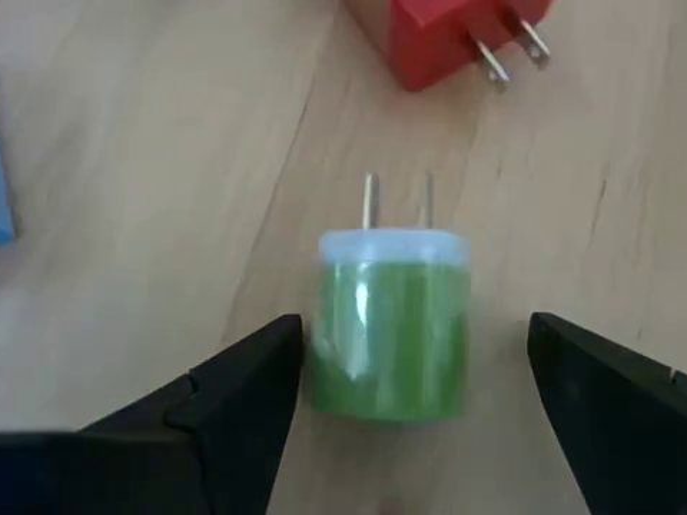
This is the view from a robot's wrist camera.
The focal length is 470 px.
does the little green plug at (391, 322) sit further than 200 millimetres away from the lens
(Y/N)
N.
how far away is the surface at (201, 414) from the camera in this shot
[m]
Roughly 0.063 metres.
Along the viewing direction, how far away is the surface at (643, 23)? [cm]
Roughly 12.6 centimetres.
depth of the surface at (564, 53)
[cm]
Roughly 12.5 centimetres.
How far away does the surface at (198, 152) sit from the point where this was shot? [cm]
Roughly 12.4 centimetres.
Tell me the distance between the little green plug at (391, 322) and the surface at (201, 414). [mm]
Roughly 38 millimetres.
